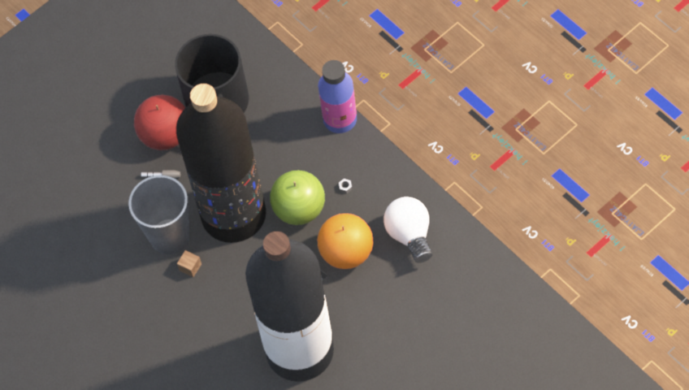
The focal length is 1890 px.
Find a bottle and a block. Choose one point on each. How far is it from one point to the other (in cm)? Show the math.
Bottle: pixel (221, 166), depth ≈ 232.0 cm
Block: pixel (189, 263), depth ≈ 247.1 cm
Gap in the image plane ≈ 13.5 cm
Depth gap = 247.1 - 232.0 = 15.1 cm
Straight-line distance = √(gap in the image plane² + depth gap²) = √(13.5² + 15.1²) = 20.3 cm
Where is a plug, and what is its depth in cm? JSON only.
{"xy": [166, 173], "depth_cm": 254.7}
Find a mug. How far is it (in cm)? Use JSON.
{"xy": [212, 68], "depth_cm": 261.5}
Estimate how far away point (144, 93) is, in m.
2.621
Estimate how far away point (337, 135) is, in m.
2.571
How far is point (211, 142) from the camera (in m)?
2.287
